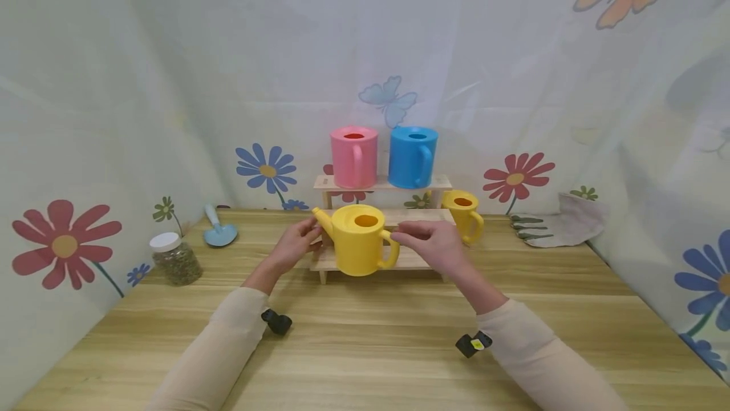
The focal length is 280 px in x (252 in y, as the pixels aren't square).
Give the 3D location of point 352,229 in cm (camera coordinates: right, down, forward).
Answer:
(-3.3, 4.1, 46.7)

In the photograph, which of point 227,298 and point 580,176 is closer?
point 227,298

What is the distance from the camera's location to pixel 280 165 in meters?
0.71

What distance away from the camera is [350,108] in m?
0.62

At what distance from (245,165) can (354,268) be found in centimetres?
43.0

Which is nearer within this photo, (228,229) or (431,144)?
(431,144)

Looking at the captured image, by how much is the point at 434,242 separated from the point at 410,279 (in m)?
0.20

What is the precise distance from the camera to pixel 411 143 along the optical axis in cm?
54.1

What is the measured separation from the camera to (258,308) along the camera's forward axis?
1.387 ft

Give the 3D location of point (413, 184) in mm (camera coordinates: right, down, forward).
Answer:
(86, -51, 570)

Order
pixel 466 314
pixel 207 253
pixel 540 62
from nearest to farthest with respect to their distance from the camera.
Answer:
pixel 466 314 < pixel 540 62 < pixel 207 253

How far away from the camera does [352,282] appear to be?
0.57 m

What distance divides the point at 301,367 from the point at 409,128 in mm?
485

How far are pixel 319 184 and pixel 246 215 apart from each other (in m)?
0.33

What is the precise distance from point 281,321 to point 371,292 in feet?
0.56

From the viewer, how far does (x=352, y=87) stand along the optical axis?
23.34 inches

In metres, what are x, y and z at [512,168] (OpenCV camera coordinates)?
(0.351, -0.107, 0.697)

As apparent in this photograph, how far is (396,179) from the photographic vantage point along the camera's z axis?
1.921ft

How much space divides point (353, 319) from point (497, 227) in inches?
18.31

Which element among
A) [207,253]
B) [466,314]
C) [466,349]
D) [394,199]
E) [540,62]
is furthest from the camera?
[394,199]

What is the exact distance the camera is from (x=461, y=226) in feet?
2.07

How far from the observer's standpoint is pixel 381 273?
0.60 meters
